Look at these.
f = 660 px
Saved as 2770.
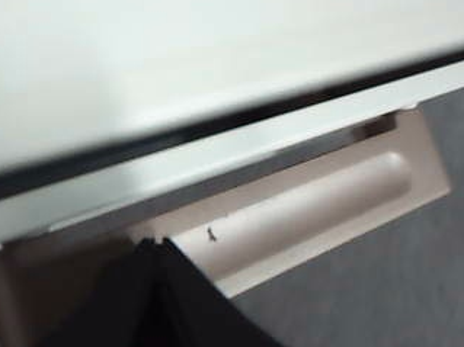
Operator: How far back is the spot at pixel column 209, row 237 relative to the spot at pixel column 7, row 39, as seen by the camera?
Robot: about 31 millimeters
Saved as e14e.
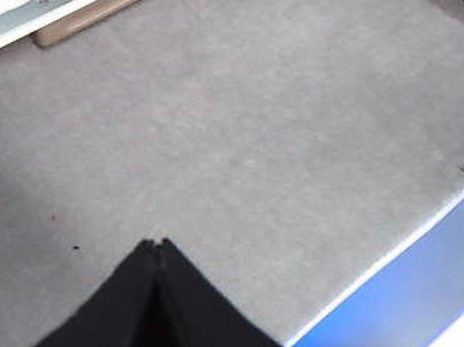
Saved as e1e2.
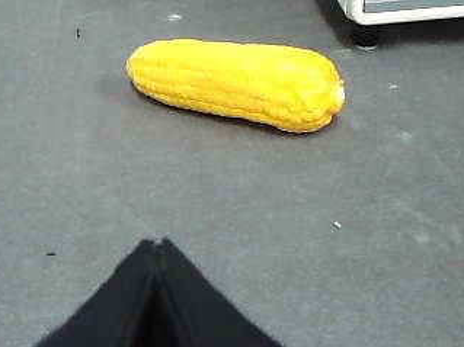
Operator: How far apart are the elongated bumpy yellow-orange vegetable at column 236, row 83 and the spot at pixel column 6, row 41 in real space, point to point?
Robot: about 215 millimeters
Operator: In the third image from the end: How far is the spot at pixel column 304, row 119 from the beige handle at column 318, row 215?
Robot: about 27 millimeters
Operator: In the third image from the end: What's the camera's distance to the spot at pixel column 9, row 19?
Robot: about 113 millimeters
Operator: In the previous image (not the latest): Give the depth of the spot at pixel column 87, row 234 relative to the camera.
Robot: about 409 millimeters
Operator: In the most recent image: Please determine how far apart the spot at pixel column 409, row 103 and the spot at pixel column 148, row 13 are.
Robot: about 222 millimeters
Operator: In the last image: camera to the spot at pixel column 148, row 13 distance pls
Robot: about 513 millimeters
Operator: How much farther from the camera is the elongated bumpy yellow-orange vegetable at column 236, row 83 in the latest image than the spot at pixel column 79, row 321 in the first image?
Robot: 264 millimeters
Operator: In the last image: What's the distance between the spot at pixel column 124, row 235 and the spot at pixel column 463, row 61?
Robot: about 252 millimeters
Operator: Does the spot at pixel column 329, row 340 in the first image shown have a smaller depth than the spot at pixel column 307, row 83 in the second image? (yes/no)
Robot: yes
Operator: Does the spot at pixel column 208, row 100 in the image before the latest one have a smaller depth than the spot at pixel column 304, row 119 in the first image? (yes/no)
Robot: no
